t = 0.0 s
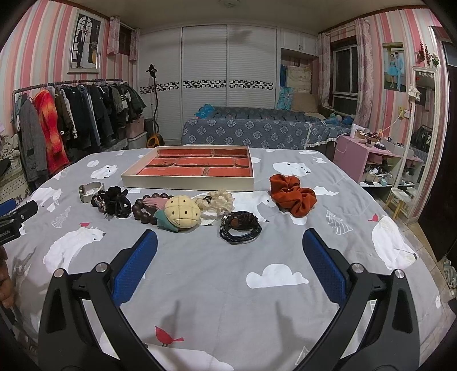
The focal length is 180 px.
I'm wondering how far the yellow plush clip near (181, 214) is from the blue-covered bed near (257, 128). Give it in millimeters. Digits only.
1523
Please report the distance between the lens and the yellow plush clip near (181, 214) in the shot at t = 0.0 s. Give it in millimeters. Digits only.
264
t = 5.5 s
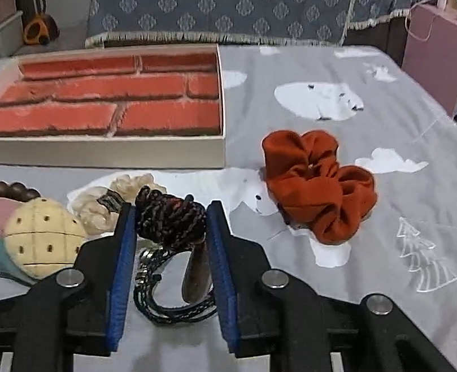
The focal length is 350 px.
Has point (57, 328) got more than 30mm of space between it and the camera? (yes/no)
yes
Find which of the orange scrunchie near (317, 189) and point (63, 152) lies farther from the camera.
point (63, 152)
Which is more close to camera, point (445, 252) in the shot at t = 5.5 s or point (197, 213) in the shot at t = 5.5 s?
point (197, 213) in the shot at t = 5.5 s
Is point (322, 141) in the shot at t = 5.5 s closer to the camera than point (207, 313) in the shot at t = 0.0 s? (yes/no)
no
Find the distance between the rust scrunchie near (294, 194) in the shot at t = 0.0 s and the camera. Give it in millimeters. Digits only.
312
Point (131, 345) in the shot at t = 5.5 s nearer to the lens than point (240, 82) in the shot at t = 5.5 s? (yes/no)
yes
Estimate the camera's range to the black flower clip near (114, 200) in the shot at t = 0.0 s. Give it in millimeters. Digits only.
284
